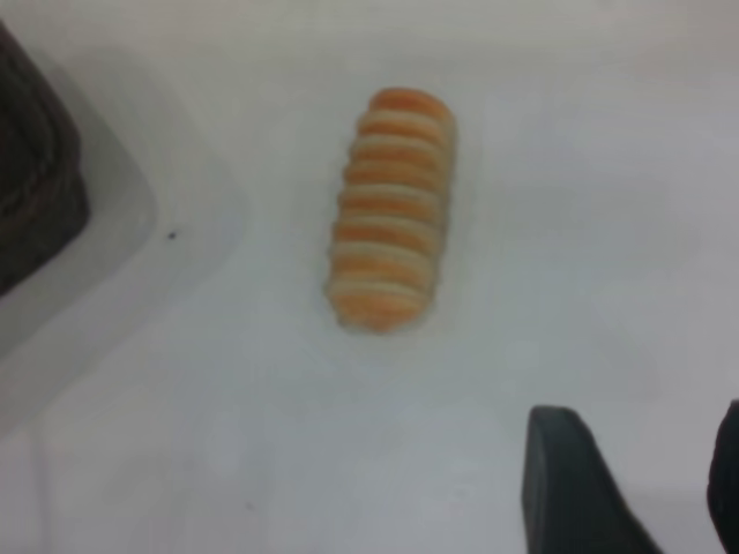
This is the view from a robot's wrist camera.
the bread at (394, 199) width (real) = 6 cm
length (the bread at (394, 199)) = 14 cm
